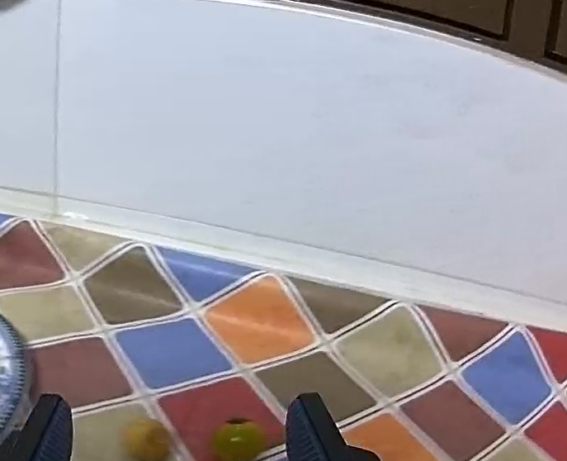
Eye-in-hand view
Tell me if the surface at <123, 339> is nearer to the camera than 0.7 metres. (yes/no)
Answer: Yes.
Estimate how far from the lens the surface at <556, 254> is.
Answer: Approximately 0.409 metres.
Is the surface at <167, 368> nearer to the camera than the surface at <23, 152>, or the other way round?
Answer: The surface at <167, 368> is closest.
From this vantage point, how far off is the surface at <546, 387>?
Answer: It's roughly 0.391 metres from the lens.
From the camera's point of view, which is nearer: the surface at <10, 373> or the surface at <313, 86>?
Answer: Pretty sure it's the surface at <10, 373>.
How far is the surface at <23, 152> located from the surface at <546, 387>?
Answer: It comes to 0.511 metres.
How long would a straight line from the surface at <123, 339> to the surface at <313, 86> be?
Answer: Best guess: 0.238 metres.
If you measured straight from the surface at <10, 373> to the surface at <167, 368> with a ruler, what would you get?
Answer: Looks like 0.110 metres.
